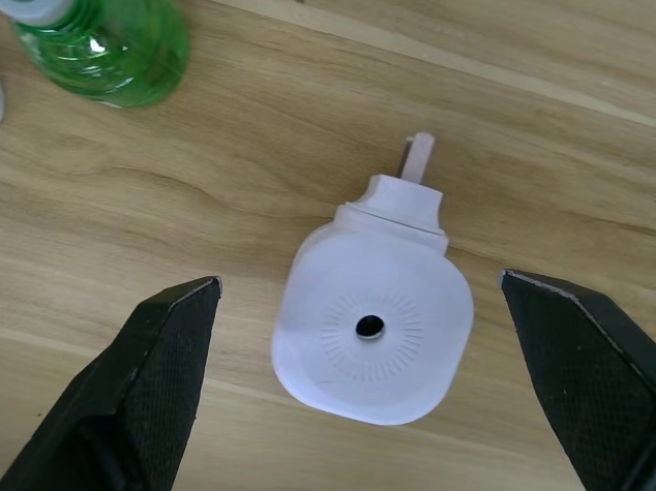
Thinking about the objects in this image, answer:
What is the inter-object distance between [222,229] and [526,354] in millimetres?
100

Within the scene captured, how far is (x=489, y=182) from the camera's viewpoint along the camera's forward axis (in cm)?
14.0

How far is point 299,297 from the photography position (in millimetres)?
107

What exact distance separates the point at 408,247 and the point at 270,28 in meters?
0.086

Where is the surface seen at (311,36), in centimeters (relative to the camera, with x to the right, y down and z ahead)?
(-0.5, -6.9, 13.2)

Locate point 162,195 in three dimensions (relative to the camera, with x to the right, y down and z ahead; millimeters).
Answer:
(-57, -17, 139)

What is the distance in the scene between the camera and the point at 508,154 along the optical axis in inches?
5.45

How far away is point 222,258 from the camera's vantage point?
142mm

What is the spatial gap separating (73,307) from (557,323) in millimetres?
152

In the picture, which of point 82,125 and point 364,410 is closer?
point 364,410

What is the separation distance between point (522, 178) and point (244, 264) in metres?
0.101

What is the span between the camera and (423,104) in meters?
0.136

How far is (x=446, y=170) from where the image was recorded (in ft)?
0.456

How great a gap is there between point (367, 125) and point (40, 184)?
0.113m

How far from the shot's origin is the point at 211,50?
131 millimetres

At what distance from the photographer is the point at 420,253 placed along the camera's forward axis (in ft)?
0.343

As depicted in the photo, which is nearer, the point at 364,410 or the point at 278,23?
the point at 364,410

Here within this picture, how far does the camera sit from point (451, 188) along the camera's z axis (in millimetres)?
140

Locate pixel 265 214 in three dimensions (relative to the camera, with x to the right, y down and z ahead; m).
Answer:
(-0.022, -0.011, 0.140)

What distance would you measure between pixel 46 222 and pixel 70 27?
2.81 inches
